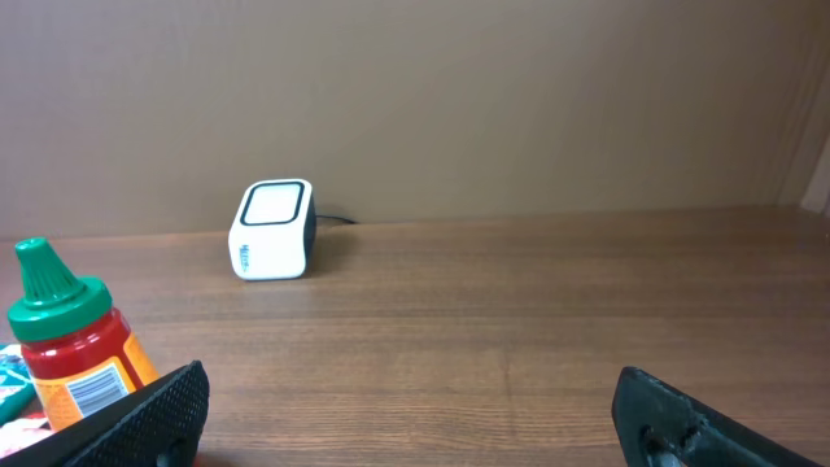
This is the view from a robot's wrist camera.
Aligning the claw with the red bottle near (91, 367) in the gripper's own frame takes 16.0 cm left and 7.7 cm down.
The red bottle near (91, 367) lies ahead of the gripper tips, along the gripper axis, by 8.8 cm.
